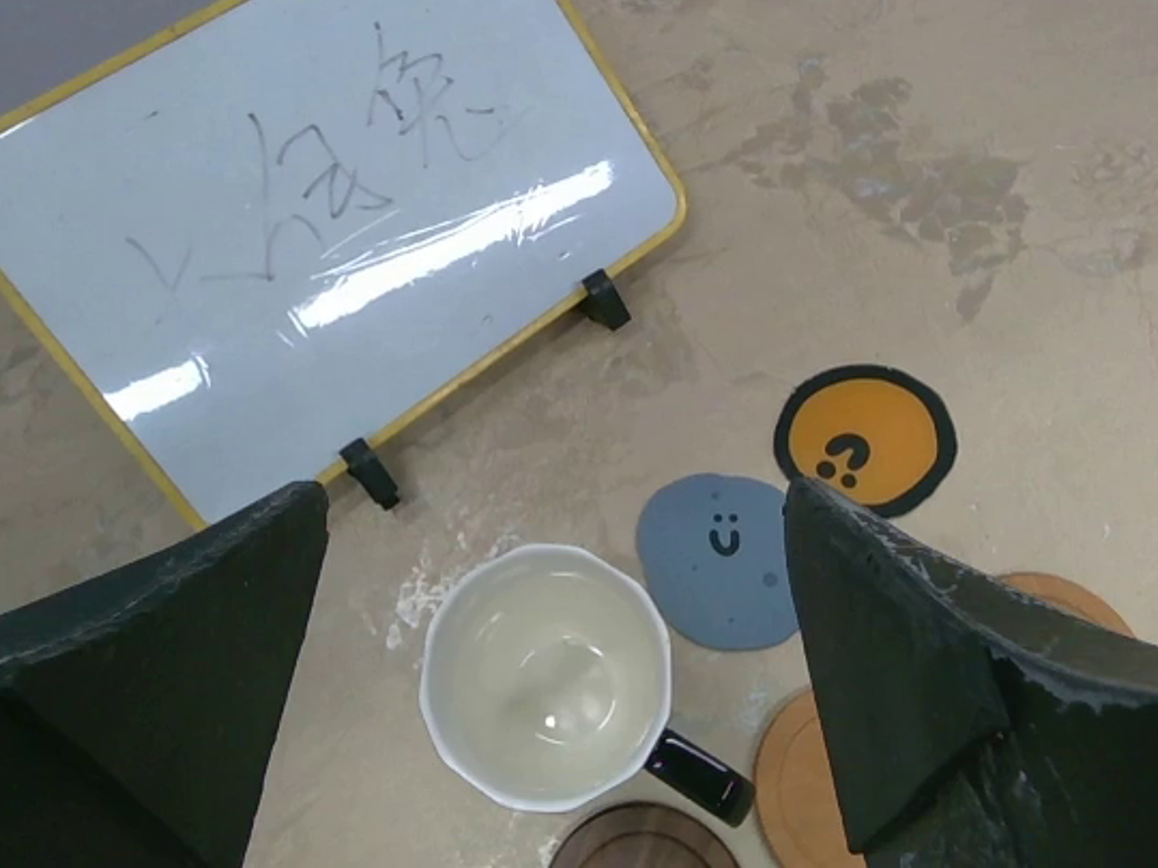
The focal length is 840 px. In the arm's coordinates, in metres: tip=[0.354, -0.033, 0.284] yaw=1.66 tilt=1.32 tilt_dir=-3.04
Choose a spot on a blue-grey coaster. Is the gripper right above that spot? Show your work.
Blue-grey coaster: at (710, 533)
Where the gripper would land: (616, 684)
Gap right in the picture: about 0.045 m
Gap up in the picture: about 0.070 m
Picture right, in the arm's axes = (cos(yaw), sin(yaw)) = (cos(1.66), sin(1.66)) = (-0.089, 0.996)
Picture up, in the arm's axes = (-sin(yaw), cos(yaw)) = (-0.996, -0.089)
Move = gap right * picture right + gap up * picture up = 0.045 * (-0.089, 0.996) + 0.070 * (-0.996, -0.089) = (-0.074, 0.039) m
Target = tip + move = (0.354, -0.033) + (-0.074, 0.039) = (0.280, 0.006) m
Distance to move = sqrt((-0.074)^2 + 0.039^2) = 0.084 m
Lined up (within 0.02 m)? 0.084 >= 0.02, so no
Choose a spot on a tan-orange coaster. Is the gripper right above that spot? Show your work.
Tan-orange coaster: at (795, 798)
Where the gripper would land: (616, 684)
Gap right in the picture: about 0.074 m
Gap up in the picture: about -0.046 m
Picture right, in the arm's axes = (cos(yaw), sin(yaw)) = (cos(1.66), sin(1.66)) = (-0.089, 0.996)
Picture up, in the arm's axes = (-sin(yaw), cos(yaw)) = (-0.996, -0.089)
Move = gap right * picture right + gap up * picture up = 0.074 * (-0.089, 0.996) + (-0.046) * (-0.996, -0.089) = (0.039, 0.078) m
Target = tip + move = (0.354, -0.033) + (0.039, 0.078) = (0.393, 0.045) m
Distance to move = sqrt(0.039^2 + 0.078^2) = 0.087 m
Lined up (within 0.02 m)? 0.087 >= 0.02, so no
